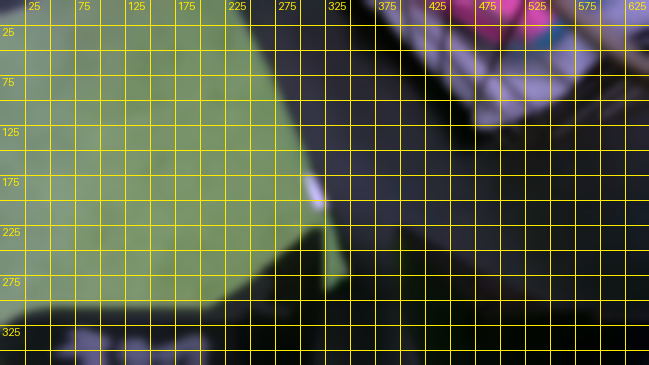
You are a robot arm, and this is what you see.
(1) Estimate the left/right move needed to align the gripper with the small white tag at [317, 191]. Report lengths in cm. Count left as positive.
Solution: 1.6
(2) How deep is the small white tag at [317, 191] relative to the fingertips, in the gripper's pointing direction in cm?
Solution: 9.2
